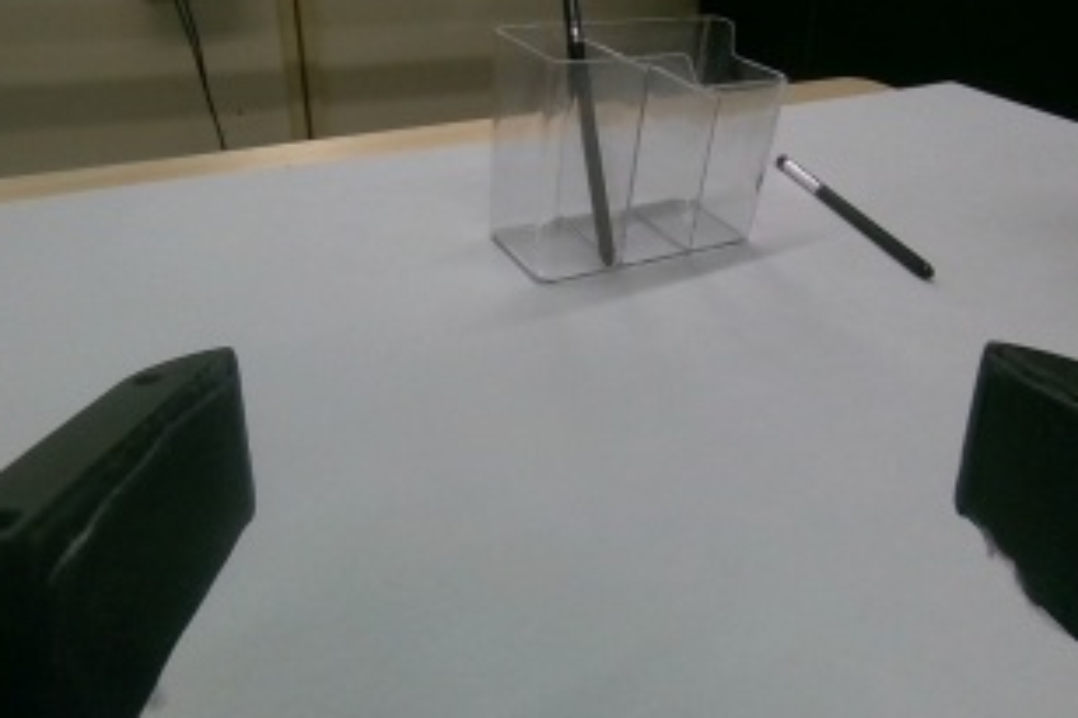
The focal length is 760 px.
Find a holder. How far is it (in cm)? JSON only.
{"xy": [684, 103], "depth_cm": 32.7}
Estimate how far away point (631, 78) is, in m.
0.308
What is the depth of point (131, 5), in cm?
125.1
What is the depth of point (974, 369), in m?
0.311
